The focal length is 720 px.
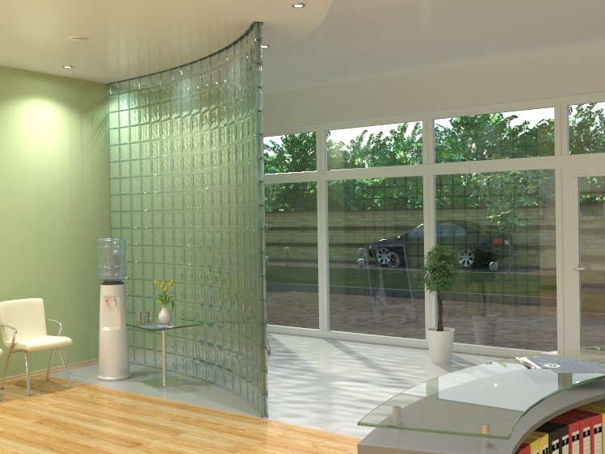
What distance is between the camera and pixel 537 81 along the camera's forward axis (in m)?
8.12

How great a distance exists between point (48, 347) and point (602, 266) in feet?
19.4

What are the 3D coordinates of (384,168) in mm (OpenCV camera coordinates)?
(1081, -770, 9423)

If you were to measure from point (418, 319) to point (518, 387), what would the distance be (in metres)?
6.97

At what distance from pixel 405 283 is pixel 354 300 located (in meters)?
0.82

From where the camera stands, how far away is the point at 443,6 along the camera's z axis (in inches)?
245

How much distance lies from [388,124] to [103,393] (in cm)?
491

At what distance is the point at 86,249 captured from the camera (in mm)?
8387

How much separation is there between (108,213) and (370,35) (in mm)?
3806

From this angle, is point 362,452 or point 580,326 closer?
point 362,452

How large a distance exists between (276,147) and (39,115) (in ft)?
12.0

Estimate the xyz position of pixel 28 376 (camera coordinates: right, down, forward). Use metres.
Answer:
(-2.69, 1.47, 6.99)

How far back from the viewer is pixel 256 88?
6031 mm

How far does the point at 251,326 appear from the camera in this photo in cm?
641

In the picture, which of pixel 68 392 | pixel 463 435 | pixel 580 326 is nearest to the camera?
pixel 463 435

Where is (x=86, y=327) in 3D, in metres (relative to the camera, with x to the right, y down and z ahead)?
(-2.54, 1.18, 8.37)

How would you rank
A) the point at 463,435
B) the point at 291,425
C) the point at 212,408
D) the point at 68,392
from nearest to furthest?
1. the point at 463,435
2. the point at 291,425
3. the point at 212,408
4. the point at 68,392

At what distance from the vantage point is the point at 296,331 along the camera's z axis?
1032 centimetres

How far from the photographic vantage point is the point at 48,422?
6032mm

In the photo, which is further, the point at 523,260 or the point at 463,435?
the point at 523,260

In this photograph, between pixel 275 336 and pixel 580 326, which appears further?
pixel 275 336

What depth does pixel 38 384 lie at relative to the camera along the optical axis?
7409mm

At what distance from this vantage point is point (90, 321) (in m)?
8.43
